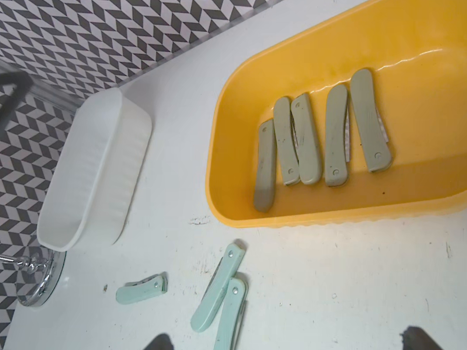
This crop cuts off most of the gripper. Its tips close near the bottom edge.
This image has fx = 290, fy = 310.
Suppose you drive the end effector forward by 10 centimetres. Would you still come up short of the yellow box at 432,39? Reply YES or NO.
YES
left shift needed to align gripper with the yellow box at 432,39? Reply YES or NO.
NO
